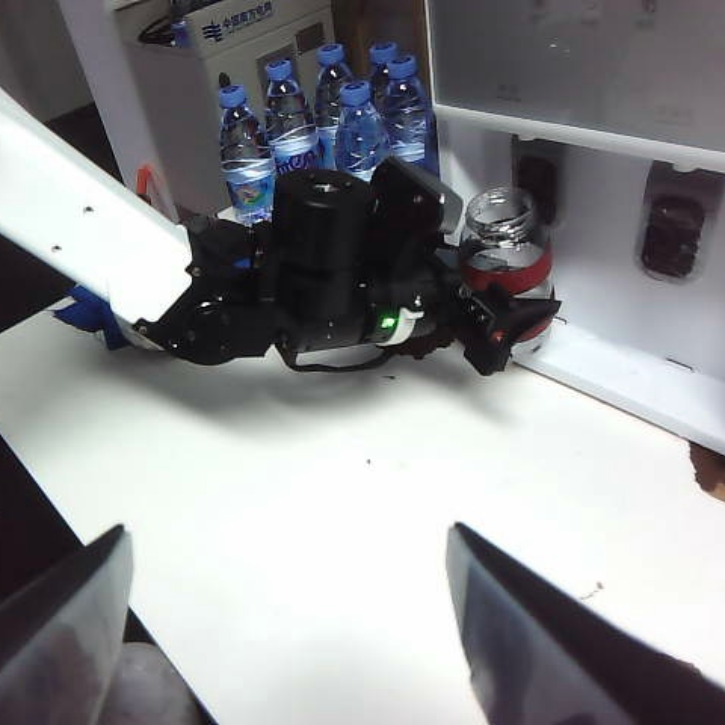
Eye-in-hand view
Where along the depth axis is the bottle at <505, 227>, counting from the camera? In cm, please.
47.2 cm

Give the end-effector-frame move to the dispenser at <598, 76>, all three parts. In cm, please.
Right by 18.2 cm, up by 1.5 cm, forward by 35.3 cm

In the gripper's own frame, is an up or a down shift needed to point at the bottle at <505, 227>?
Down

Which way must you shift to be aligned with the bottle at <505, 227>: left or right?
Right

